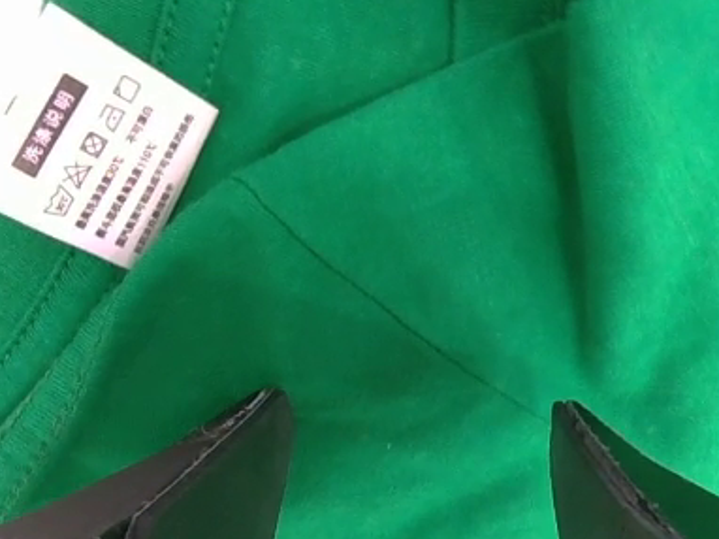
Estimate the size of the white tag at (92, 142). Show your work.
Real size ≈ 3.2 cm
Edges: (50, 234), (132, 58)
Size in the image = √((132 − 50)² + (234 − 58)²) = 194 px
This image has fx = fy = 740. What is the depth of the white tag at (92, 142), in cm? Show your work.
Distance from the camera = focal length × real size ÷ size in the image = 740 × 3.2 ÷ 194 = 12.2 cm
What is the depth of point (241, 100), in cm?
12.6
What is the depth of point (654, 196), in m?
0.147
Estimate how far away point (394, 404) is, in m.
0.153
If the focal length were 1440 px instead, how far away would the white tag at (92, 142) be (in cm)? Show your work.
Distance from the camera = focal length × real size ÷ size in the image = 1440 × 3.2 ÷ 194 = 23.8 cm
